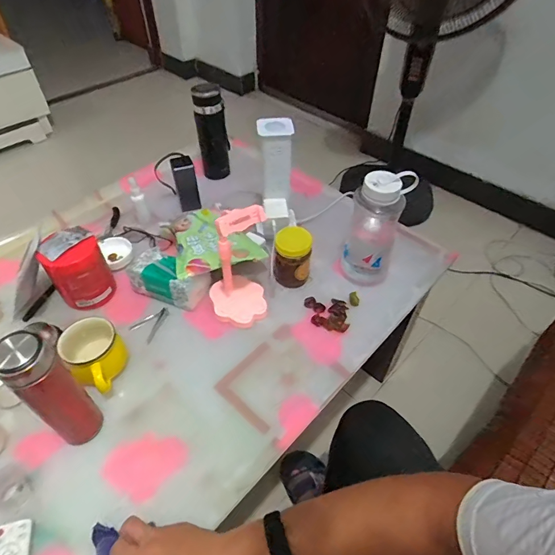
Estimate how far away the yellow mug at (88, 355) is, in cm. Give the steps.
Edge pixels: (68, 326), (111, 390)
Physical span ~ 13.1 cm
Apparent span = sqrt((111 - 68)**2 + (390 - 326)**2) = 77 px
Focal length ~ 390 px
Depth = focal length * physical span / apparent span = 390 * 13.1 / 77 = 66.4 cm
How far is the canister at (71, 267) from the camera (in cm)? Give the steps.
Edge pixels: (56, 232), (103, 305)
Physical span ~ 16.8 cm
Apparent span = sqrt((103 - 56)**2 + (305 - 232)**2) = 87 px
Depth = focal length * physical span / apparent span = 390 * 16.8 / 87 = 75.3 cm
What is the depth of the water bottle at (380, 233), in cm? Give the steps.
Edge pixels: (392, 172), (354, 283)
Physical span ~ 23.9 cm
Apparent span = sqrt((392 - 354)**2 + (283 - 172)**2) = 117 px
Depth = focal length * physical span / apparent span = 390 * 23.9 / 117 = 79.7 cm
